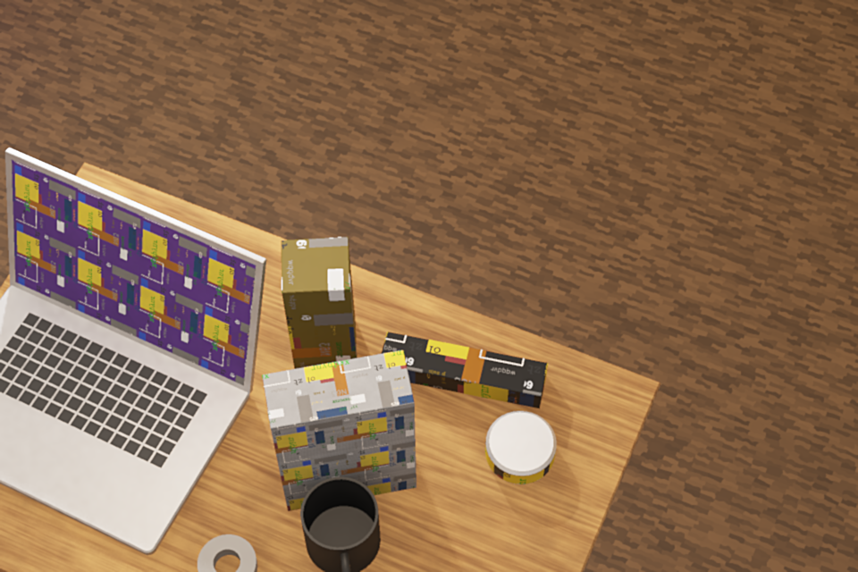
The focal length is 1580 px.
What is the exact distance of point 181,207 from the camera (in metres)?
2.118

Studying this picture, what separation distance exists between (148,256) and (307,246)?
0.200 m

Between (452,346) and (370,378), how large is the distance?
0.855 feet

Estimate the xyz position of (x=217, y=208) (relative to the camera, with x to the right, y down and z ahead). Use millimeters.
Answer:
(-427, -156, 3198)

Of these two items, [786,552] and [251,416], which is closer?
[251,416]

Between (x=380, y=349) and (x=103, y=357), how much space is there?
34.8 cm

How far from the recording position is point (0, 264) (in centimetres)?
313.3

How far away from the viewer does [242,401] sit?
1.959 metres

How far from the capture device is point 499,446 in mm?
1902

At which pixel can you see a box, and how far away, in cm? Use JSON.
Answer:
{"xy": [470, 370], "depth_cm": 195.2}

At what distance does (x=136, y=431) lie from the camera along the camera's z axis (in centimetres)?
193.8

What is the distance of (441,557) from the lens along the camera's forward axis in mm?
1868

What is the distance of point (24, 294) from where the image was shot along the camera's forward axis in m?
2.037

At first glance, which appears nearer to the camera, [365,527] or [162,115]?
[365,527]

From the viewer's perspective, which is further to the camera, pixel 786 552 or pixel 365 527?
pixel 786 552

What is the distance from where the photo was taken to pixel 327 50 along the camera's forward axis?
3402 mm

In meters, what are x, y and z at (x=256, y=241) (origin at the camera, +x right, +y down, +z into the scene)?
(-0.227, -0.058, 2.090)

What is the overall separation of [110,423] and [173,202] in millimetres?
336
